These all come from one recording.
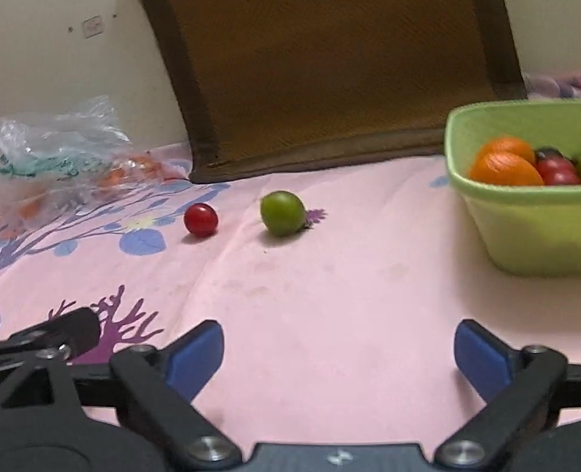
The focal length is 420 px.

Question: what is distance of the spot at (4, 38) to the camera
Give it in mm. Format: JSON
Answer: {"value_mm": 499}

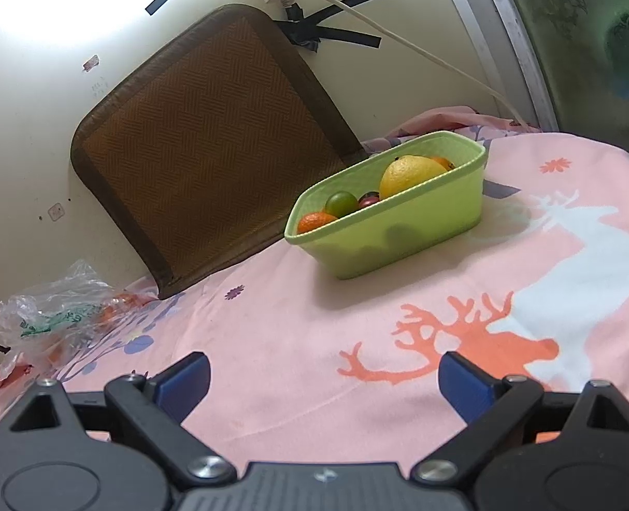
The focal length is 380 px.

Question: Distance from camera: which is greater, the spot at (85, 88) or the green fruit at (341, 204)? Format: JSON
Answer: {"value": "spot at (85, 88)"}

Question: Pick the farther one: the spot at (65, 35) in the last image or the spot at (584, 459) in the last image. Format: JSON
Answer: {"value": "spot at (65, 35) in the last image"}

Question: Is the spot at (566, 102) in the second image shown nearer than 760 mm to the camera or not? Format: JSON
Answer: {"value": true}

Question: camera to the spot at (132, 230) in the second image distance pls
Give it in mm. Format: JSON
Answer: {"value_mm": 586}

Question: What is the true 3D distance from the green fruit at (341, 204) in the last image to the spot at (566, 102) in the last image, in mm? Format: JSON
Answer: {"value_mm": 417}

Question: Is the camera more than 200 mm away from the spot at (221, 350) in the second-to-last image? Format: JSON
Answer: {"value": false}

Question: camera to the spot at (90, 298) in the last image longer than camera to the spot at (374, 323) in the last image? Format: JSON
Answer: {"value": true}

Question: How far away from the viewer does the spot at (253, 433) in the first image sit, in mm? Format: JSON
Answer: {"value_mm": 151}

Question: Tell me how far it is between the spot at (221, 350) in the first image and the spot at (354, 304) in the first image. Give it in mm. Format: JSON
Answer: {"value_mm": 86}

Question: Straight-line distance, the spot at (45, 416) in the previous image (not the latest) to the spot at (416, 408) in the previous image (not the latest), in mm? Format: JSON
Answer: {"value_mm": 124}

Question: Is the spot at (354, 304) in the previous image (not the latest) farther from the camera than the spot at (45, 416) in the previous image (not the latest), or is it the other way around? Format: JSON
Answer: {"value": "spot at (354, 304) in the previous image (not the latest)"}

